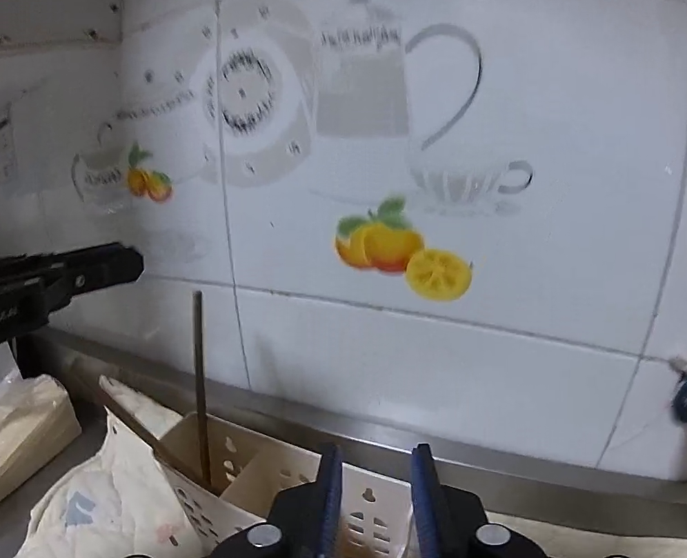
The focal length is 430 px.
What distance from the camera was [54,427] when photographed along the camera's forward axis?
0.457m

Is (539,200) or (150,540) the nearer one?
(539,200)

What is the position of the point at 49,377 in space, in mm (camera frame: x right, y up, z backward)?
(-439, -124, -508)

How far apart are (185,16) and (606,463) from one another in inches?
20.07

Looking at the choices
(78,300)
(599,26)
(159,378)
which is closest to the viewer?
(599,26)

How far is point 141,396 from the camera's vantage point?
0.416 metres

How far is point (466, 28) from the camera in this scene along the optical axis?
223mm

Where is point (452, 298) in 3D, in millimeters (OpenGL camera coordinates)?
(76, -12, -289)

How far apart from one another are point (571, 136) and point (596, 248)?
0.237 ft

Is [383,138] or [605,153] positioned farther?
[383,138]

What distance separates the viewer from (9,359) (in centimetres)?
49.7

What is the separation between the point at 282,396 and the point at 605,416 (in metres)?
0.288

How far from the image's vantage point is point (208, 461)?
32.0 centimetres

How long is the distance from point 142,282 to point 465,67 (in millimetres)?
364

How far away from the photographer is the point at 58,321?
0.539 metres

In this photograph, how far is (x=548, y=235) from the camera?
247mm

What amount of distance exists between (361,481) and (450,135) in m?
0.235

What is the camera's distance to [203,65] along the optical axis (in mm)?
302

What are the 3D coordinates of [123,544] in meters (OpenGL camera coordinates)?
(-0.232, -0.256, -0.328)

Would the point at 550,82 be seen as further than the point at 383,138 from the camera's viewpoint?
No

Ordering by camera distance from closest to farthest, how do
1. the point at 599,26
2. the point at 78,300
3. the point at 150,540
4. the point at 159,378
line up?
the point at 599,26, the point at 150,540, the point at 159,378, the point at 78,300

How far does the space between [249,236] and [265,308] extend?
64mm

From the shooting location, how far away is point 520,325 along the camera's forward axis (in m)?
0.274
